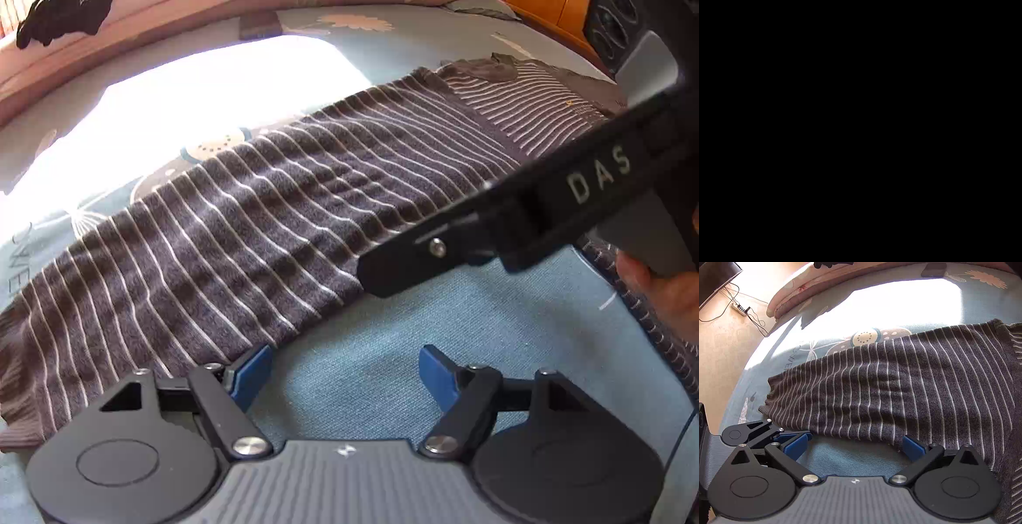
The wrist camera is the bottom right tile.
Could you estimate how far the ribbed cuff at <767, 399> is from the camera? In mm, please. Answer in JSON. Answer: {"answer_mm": 339}
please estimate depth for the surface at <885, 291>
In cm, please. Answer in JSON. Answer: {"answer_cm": 33.2}
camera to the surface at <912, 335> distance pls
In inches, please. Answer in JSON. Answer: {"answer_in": 8.5}
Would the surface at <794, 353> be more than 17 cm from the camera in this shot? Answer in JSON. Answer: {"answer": true}
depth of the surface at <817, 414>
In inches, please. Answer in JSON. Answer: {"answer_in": 9.2}
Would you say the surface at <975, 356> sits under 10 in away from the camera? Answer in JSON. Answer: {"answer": true}
